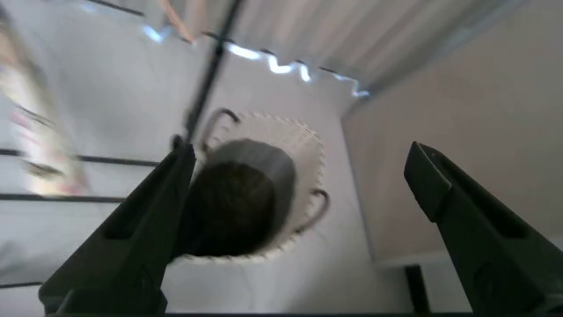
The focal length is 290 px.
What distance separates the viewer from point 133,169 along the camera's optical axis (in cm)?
100.5

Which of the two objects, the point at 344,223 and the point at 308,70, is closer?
the point at 344,223

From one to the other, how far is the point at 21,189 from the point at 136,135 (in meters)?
0.371

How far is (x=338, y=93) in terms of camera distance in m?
1.610

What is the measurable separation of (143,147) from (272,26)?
30.70 inches

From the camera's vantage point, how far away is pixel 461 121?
41.94 inches

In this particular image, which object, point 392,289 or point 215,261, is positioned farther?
point 392,289

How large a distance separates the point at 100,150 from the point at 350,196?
42.40 inches

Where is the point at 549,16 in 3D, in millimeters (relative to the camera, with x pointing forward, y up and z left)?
(870, 442, -833)

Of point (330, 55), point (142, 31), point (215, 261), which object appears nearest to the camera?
point (215, 261)

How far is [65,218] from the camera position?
87.2 centimetres

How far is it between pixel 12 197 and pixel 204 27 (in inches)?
37.35

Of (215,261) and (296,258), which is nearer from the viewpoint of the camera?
(215,261)

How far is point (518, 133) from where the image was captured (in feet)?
2.996

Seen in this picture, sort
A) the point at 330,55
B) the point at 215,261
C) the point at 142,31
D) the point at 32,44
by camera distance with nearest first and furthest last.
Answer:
the point at 215,261
the point at 32,44
the point at 142,31
the point at 330,55

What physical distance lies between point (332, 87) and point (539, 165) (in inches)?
39.03

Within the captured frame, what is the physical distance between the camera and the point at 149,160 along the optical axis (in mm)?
1040

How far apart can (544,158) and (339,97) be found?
0.952 m

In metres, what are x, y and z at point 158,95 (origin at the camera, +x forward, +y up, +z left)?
(1.146, 0.257, 0.489)

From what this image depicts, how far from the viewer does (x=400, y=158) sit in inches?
49.60

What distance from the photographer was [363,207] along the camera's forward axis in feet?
4.577

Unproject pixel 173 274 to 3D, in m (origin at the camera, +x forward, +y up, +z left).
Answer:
(0.945, -0.384, 0.354)

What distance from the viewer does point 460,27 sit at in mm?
1228
